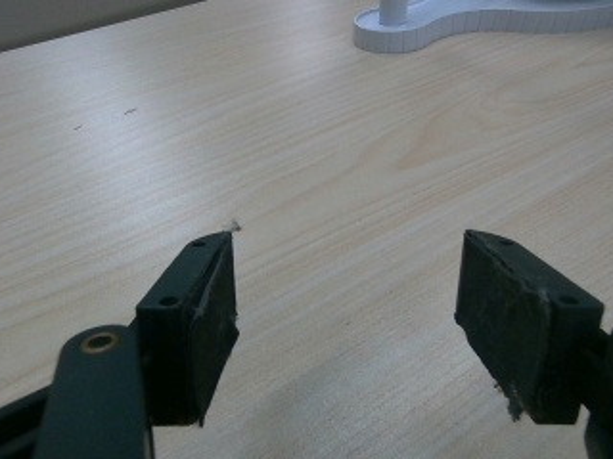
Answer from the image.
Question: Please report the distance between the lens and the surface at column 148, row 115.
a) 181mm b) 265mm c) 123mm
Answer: b

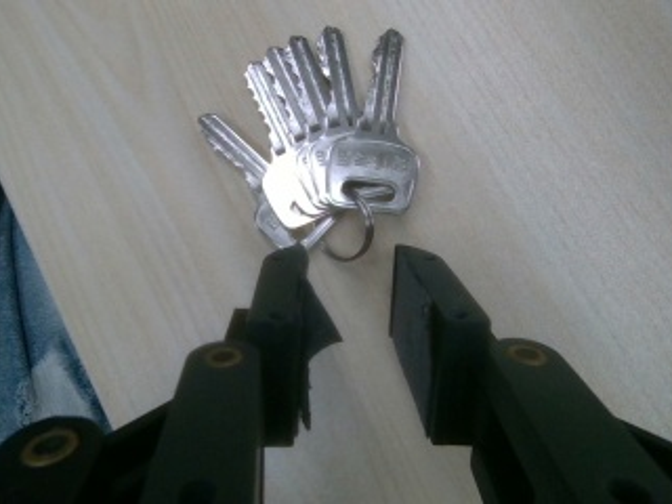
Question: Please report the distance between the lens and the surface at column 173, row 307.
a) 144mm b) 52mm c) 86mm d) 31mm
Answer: a

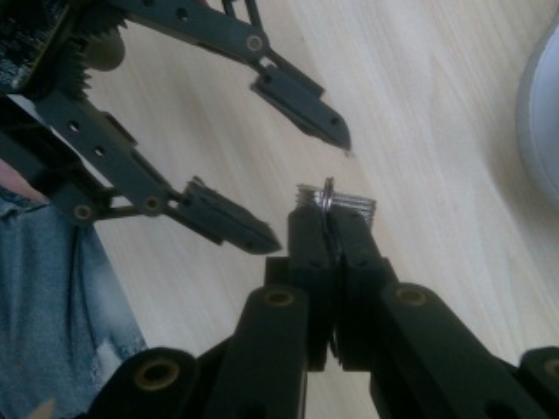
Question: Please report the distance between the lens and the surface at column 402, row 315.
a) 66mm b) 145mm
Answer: a

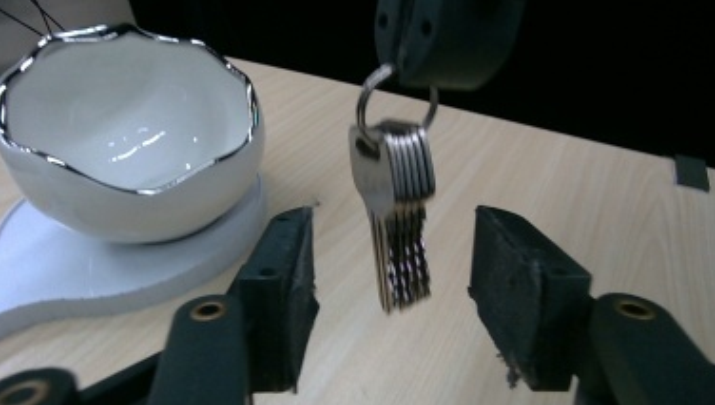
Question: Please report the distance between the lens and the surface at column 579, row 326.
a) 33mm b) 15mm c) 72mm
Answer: c

